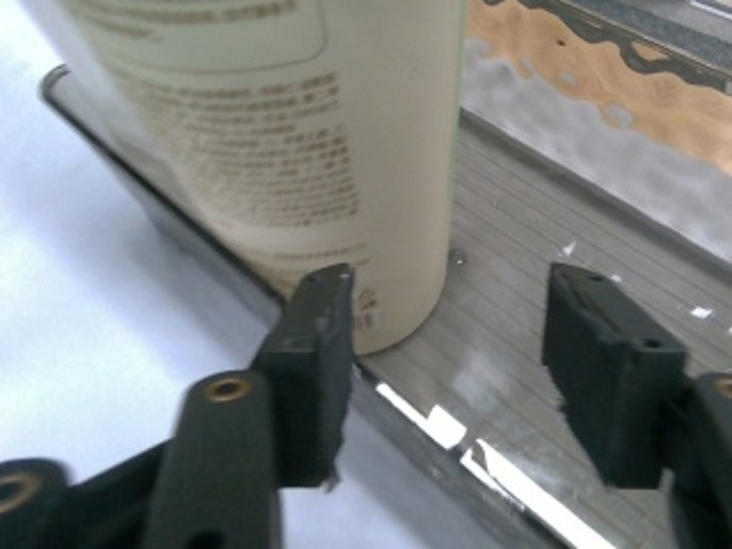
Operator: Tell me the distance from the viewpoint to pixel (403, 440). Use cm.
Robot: 16.0 cm
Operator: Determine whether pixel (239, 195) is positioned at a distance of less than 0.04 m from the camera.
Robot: no
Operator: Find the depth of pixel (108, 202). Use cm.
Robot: 25.2 cm
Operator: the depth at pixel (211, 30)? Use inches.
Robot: 2.9 in
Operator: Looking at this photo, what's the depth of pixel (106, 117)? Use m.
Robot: 0.164 m
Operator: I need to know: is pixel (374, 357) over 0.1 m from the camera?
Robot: yes
